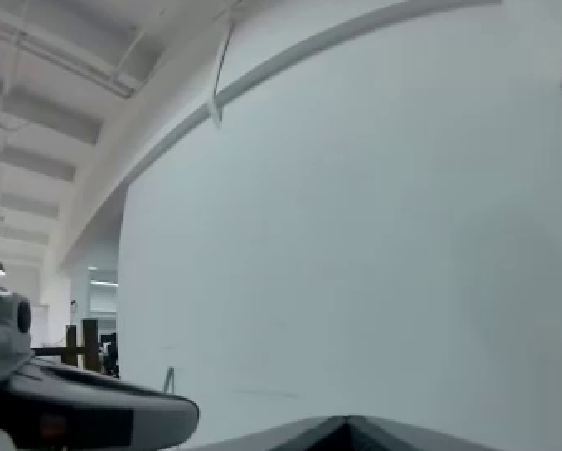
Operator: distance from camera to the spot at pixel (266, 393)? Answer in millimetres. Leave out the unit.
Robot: 629
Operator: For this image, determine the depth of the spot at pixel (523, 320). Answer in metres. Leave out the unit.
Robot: 0.309
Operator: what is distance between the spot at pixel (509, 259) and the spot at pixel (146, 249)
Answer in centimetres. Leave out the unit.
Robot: 150.5
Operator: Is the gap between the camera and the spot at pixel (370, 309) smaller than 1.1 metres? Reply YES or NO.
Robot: YES
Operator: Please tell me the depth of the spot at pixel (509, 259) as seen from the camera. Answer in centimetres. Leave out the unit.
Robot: 36.4
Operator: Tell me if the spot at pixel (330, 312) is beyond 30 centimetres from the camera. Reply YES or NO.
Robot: YES
